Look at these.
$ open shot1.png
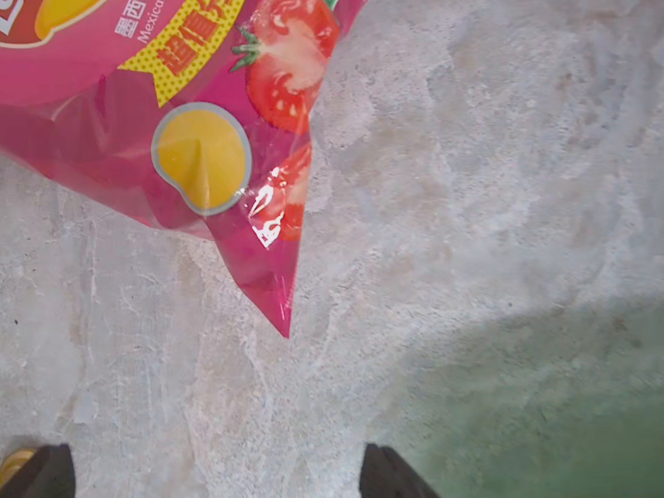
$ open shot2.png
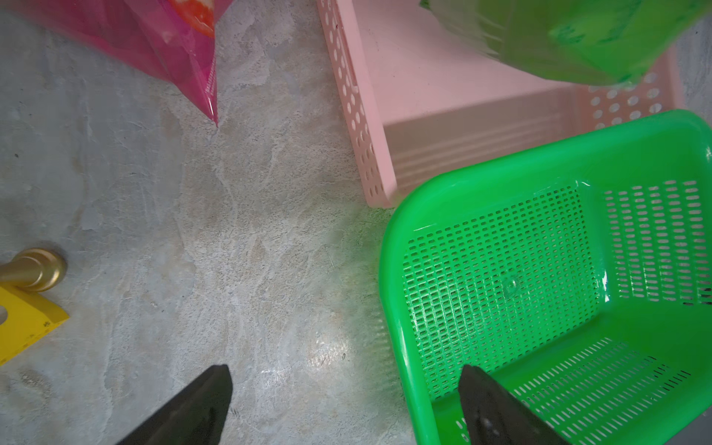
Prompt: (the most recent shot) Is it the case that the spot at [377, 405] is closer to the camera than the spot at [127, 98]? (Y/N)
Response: N

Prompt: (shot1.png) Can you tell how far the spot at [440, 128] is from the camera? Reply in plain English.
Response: The distance between the lens and the spot at [440, 128] is 27.6cm.

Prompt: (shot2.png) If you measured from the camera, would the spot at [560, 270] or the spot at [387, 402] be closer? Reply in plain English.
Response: For the spot at [560, 270] versus the spot at [387, 402], closer to the camera is the spot at [387, 402].

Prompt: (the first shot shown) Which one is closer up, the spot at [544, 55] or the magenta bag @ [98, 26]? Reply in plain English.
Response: Looking at the spot at [544, 55] and the magenta bag @ [98, 26], what sits nearer the lens is the magenta bag @ [98, 26].

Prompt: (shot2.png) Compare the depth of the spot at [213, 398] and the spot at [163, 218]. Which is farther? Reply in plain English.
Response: Between the spot at [163, 218] and the spot at [213, 398], the one that lies farther from the camera is the spot at [163, 218].

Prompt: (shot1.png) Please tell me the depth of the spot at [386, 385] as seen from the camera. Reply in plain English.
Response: The scene depth at the spot at [386, 385] is 27.2cm.

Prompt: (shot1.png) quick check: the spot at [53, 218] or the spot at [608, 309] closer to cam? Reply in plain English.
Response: The nearer to the camera, of the spot at [53, 218] and the spot at [608, 309], is the spot at [53, 218].

